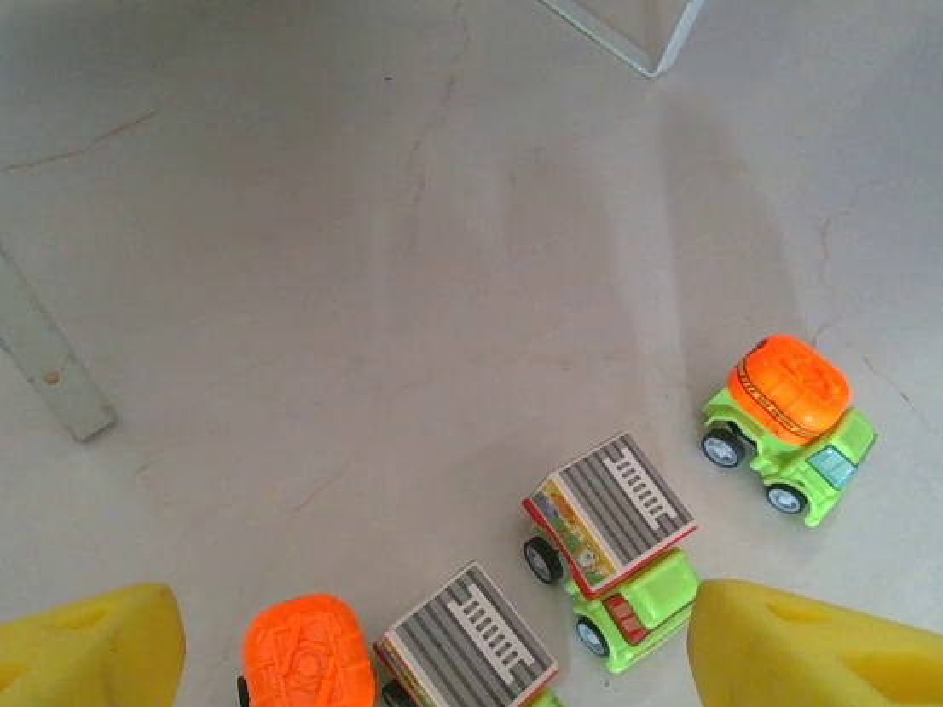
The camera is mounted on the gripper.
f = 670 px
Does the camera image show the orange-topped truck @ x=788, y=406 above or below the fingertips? Above
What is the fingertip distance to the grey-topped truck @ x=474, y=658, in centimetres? 5.3 cm
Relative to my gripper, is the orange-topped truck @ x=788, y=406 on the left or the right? Right
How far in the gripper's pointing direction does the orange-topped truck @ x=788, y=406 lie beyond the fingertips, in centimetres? 9.3 cm
